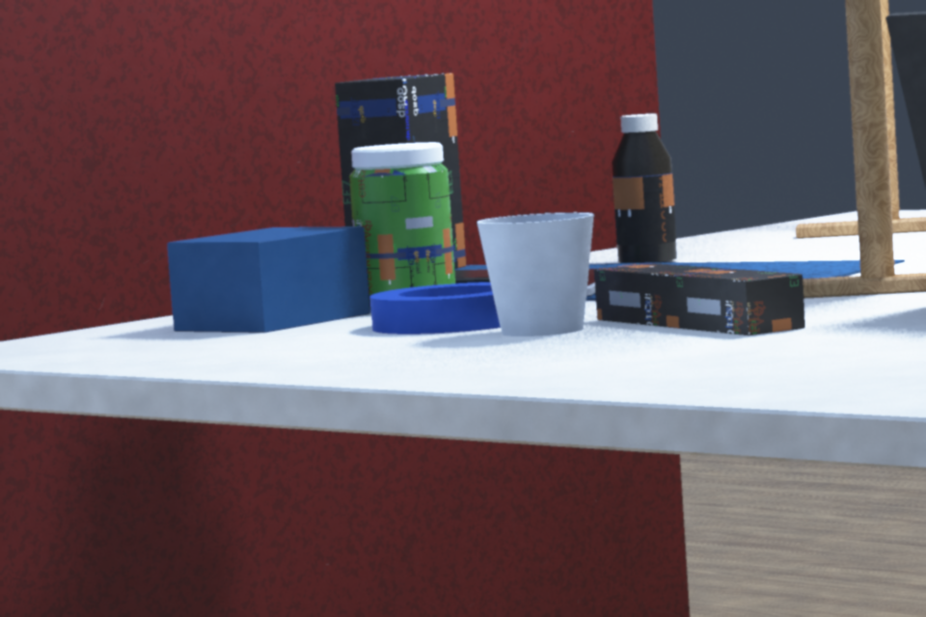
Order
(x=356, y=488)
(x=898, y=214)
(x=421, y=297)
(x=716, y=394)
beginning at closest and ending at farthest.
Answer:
(x=716, y=394) → (x=421, y=297) → (x=898, y=214) → (x=356, y=488)

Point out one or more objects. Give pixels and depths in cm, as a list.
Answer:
- bottle [643,194]: 262.0 cm

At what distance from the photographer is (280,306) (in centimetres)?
228.5

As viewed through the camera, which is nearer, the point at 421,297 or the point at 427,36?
the point at 421,297

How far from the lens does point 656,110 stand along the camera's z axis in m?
3.276

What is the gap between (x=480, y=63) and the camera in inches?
121.53

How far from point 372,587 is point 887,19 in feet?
3.444

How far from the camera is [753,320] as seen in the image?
2.041 meters

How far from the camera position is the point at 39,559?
2.707 meters

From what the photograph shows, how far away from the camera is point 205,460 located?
2.841 m

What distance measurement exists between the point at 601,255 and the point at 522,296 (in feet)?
2.109

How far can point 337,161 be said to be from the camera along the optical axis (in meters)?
2.951

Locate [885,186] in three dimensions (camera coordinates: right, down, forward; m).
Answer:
(0.302, -0.087, 2.248)

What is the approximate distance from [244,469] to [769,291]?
93.3cm

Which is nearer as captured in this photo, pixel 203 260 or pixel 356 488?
pixel 203 260

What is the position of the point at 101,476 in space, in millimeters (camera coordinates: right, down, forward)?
(-317, 148, 2755)

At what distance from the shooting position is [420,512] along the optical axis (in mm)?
3038

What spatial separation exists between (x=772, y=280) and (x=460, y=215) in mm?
689
